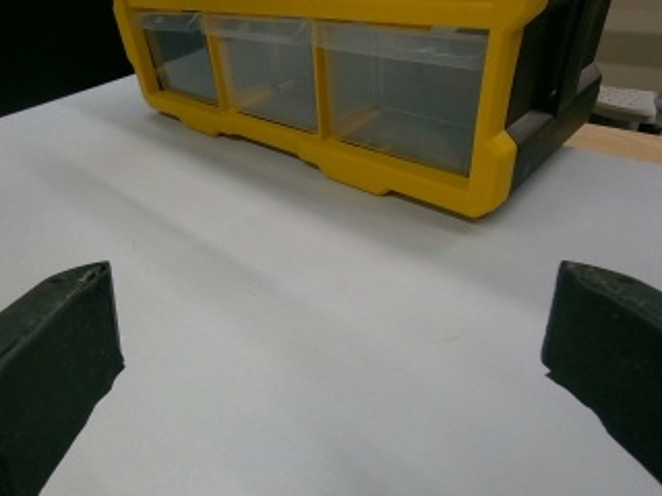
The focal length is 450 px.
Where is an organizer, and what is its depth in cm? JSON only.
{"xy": [423, 96], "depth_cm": 26.0}
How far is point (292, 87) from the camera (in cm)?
33.6
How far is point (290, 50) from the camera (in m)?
0.32
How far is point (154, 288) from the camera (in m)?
0.26
